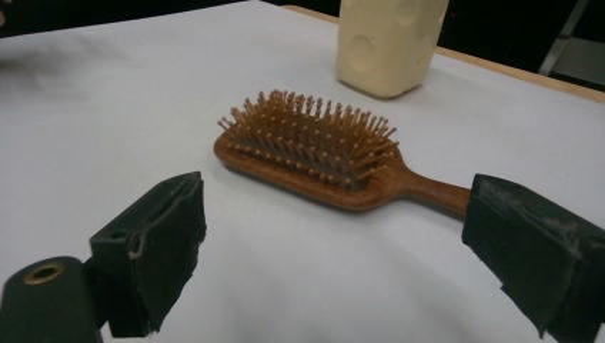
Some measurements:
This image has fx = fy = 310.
how far away is the point at (79,146) from the camera in this shot
[A] 14.7 centimetres
[B] 8.8 centimetres
[C] 24.4 centimetres
[D] 5.3 centimetres
C
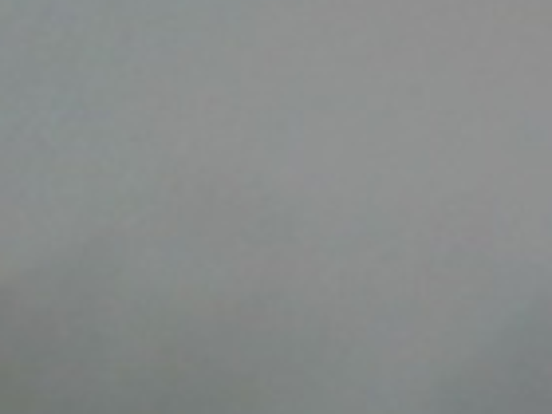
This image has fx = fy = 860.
how far away is the point at (337,230) from the camera in this shot
[A] 11.2 centimetres
[B] 17.3 centimetres
B
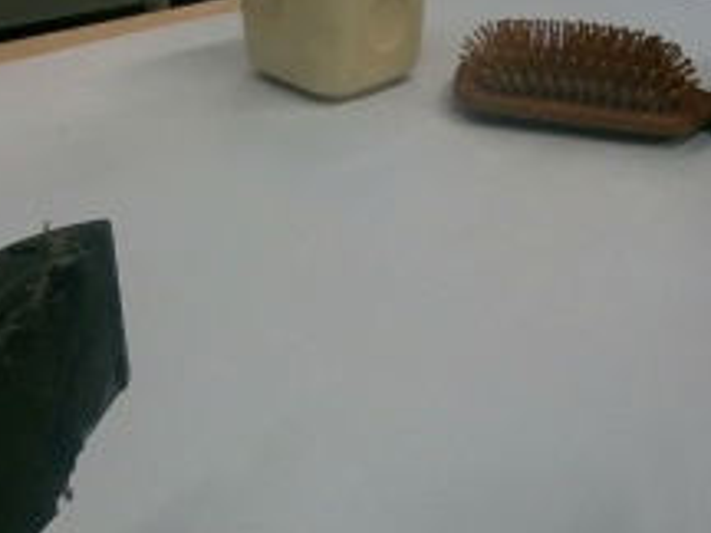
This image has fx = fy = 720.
how far away is the point at (623,166) from the camera in this shot
[A] 33.1 centimetres
[B] 17.9 centimetres
[C] 9.6 centimetres
A
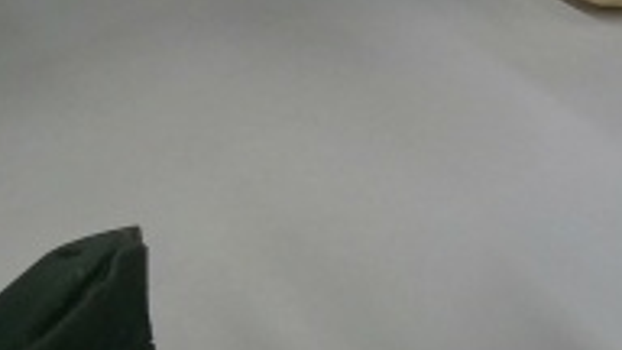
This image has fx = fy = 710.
how far away is the point at (468,241) from the camera in this shot
[A] 20.1 centimetres
[B] 12.4 centimetres
A
